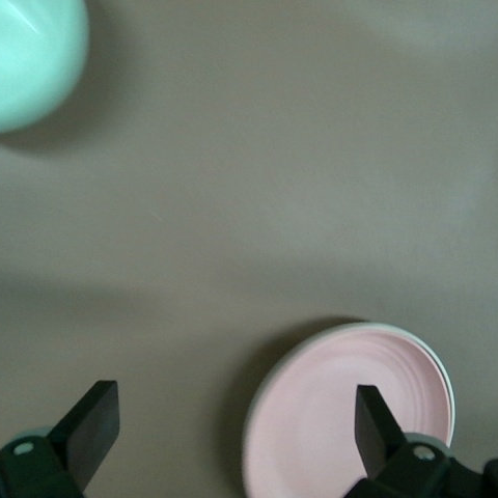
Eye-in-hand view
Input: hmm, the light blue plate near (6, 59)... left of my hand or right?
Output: left
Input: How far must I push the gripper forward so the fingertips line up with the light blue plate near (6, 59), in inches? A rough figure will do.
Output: 5 in
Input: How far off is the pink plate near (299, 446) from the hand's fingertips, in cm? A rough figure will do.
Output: 22 cm
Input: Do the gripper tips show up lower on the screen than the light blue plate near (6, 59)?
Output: yes
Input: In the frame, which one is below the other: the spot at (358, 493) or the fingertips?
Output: the spot at (358, 493)
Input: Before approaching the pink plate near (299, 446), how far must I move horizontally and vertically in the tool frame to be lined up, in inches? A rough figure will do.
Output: right 2 in, then down 5 in
